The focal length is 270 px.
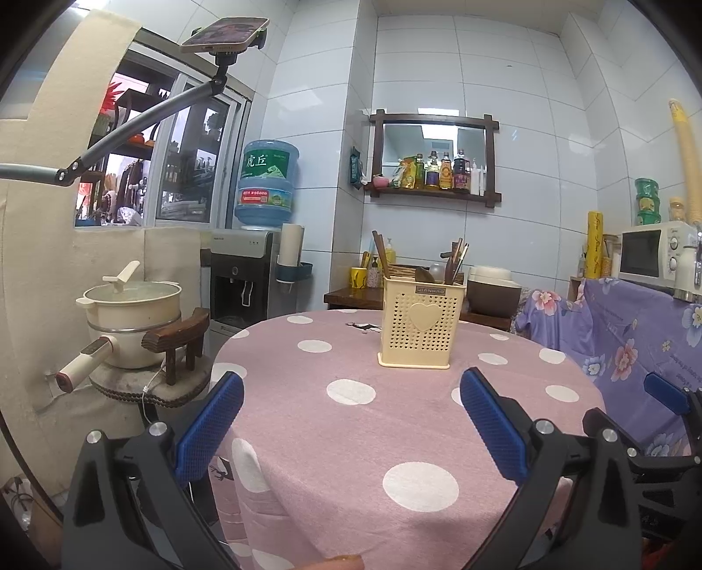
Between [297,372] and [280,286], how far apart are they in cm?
73.5

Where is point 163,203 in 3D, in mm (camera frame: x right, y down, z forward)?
(-792, -386, 884)

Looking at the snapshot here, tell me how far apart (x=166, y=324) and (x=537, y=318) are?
1198 mm

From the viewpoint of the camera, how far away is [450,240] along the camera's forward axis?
4.582 ft

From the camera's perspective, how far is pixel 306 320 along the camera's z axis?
71.8 centimetres

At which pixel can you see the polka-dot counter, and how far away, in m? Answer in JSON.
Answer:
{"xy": [395, 421], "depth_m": 0.300}

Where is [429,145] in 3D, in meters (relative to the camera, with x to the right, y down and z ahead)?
(0.452, -0.871, 1.351)

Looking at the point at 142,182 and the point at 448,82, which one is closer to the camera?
the point at 142,182

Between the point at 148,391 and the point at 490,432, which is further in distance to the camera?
the point at 148,391

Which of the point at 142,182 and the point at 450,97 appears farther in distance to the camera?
the point at 450,97

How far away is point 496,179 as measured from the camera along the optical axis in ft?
4.123

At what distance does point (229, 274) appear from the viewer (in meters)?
1.053

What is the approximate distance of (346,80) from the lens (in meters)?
1.052

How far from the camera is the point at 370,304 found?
1105 mm

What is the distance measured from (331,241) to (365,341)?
0.702 m

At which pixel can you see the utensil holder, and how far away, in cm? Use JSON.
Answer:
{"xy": [420, 323], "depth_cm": 44.8}

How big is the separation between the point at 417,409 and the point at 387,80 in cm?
187.3

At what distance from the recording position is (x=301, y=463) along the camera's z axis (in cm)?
21.6

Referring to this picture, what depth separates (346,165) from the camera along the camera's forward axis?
1.196 m
